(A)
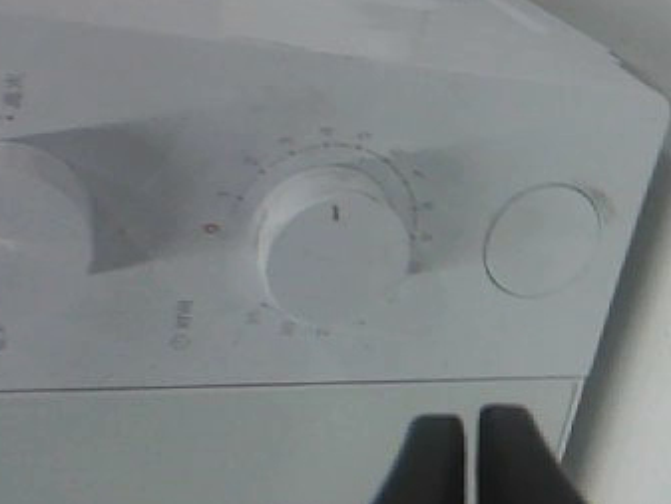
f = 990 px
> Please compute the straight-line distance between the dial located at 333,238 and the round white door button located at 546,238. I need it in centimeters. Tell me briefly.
They're about 6.8 cm apart.
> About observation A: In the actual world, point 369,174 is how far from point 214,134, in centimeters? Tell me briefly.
They're about 4.0 cm apart.
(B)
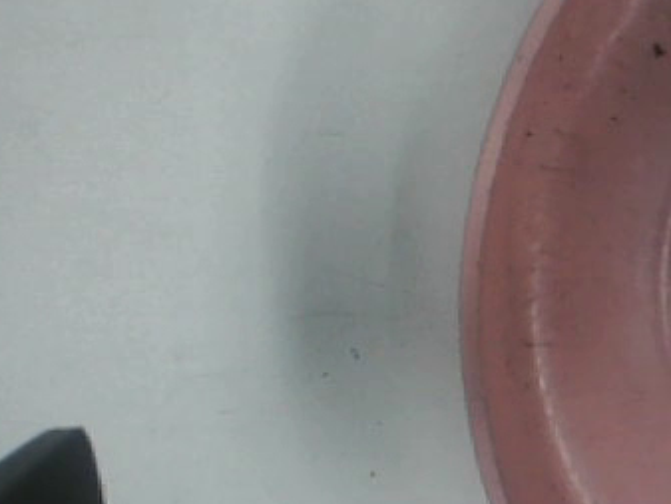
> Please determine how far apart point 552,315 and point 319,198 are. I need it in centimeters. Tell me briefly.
About 5.1 cm.
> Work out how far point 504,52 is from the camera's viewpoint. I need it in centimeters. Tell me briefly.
Its depth is about 19.2 cm.
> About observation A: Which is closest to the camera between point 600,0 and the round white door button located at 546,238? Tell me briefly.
the round white door button located at 546,238
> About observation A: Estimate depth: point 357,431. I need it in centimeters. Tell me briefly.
Estimated at 28.6 cm.
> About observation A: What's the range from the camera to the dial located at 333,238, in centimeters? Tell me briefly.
The dial located at 333,238 sits about 23.8 cm away.
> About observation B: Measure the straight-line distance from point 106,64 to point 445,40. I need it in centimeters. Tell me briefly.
Somewhere around 6.4 cm.
